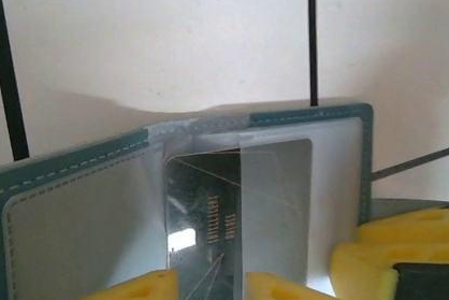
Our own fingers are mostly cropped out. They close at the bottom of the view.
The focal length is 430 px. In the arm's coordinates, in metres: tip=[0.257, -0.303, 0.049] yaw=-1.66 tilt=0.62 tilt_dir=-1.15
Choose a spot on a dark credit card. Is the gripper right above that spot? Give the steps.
Dark credit card: pixel (207, 210)
Going straight down, the gripper lands at: (155, 244)
Error right in the image ≈ 0.017 m
Error up in the image ≈ 0.007 m
Image right, in the arm's axes = (cos(yaw), sin(yaw)) = (cos(-1.66), sin(-1.66)) = (-0.089, -0.996)
Image up, in the arm's axes = (-sin(yaw), cos(yaw)) = (0.996, -0.089)
Move = error right * image right + error up * image up = 0.017 * (-0.089, -0.996) + 0.007 * (0.996, -0.089) = (0.005, -0.018) m
Target = tip + move = (0.257, -0.303) + (0.005, -0.018) = (0.262, -0.321) m
Distance to move = sqrt(0.005^2 + (-0.018)^2) = 0.019 m
Lined up (within 0.02 m)? 0.019 < 0.02, so yes
